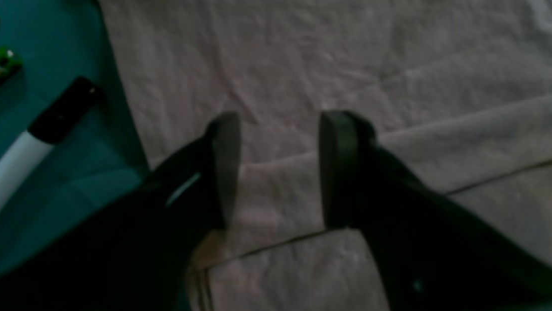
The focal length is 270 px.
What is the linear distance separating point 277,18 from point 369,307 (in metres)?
0.18

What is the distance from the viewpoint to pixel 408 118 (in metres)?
0.17

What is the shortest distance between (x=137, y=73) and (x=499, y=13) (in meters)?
0.23

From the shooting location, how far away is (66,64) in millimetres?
176

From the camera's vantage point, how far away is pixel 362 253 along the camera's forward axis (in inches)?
6.34

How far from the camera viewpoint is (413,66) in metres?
0.17

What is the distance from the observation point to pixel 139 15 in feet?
0.57

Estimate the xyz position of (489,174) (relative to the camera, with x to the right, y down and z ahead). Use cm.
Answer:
(13.1, 1.2, 16.0)

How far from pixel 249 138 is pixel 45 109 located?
11.8 cm

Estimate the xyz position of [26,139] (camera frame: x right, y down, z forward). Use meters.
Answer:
(-0.142, -0.009, 0.161)

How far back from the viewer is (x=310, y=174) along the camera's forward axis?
16.3 centimetres

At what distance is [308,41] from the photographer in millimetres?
170

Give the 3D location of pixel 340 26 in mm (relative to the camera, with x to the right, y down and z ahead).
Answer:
(41, -81, 170)

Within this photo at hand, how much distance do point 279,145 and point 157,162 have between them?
2.92 inches

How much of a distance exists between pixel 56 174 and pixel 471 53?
268mm

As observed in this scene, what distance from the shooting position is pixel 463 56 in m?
0.17

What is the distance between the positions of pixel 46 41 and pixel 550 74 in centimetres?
32.1

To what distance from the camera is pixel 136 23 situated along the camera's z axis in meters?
0.17
